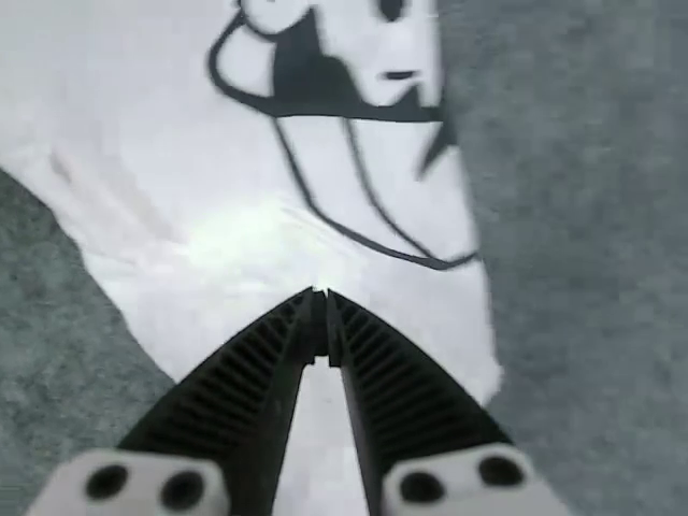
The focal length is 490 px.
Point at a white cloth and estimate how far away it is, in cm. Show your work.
Location: (156, 140)
Opposite edges: (44, 201), (466, 201)
Size in the image = 466 - 44 = 422 px
Actual size ≈ 13.2 cm
Distance from the camera = focal length · actual size / size in the image = 490 · 13.2 / 422 = 15.3 cm
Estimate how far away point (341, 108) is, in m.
0.146
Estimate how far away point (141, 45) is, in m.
0.135
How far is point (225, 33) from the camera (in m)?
0.135
